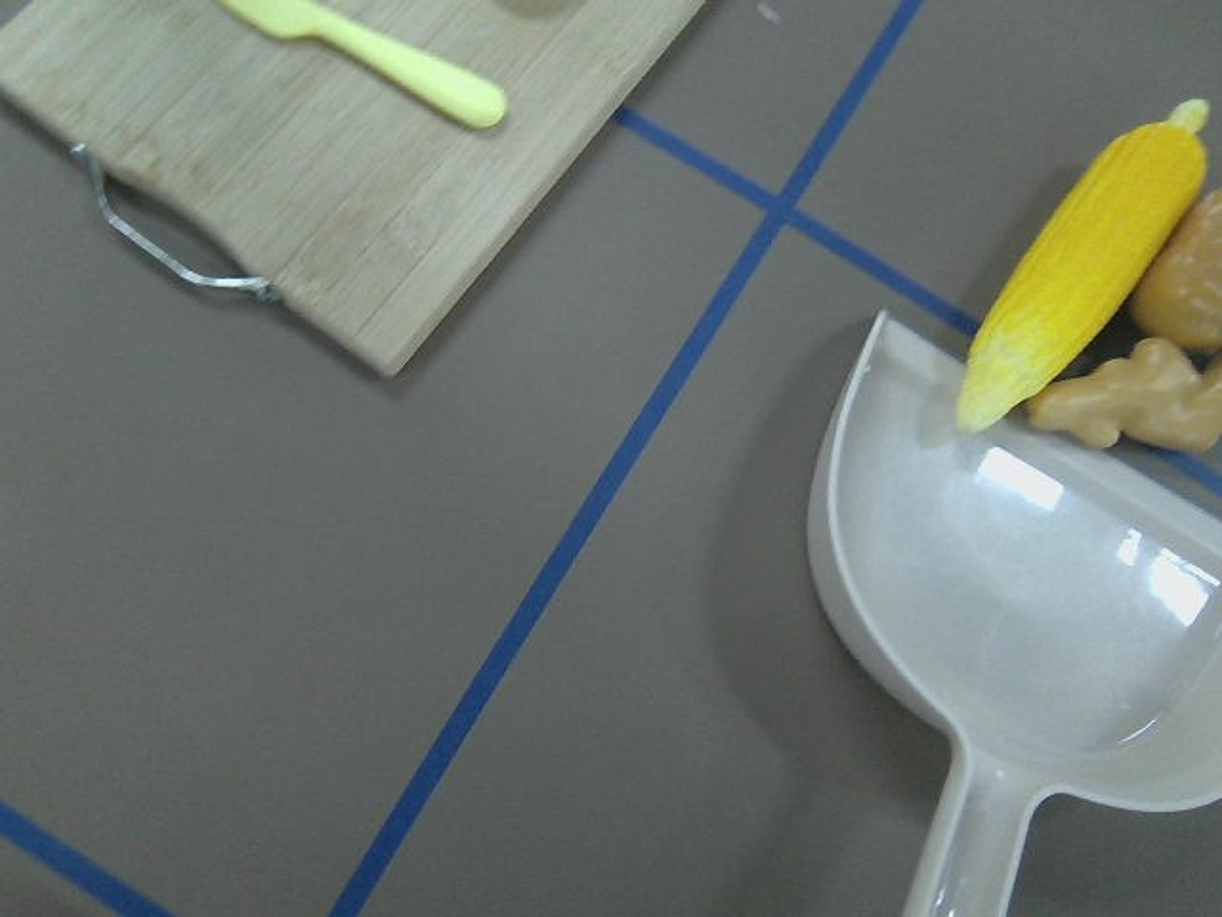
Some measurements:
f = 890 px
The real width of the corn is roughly 0.048 meters.
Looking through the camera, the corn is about 0.405 meters away.
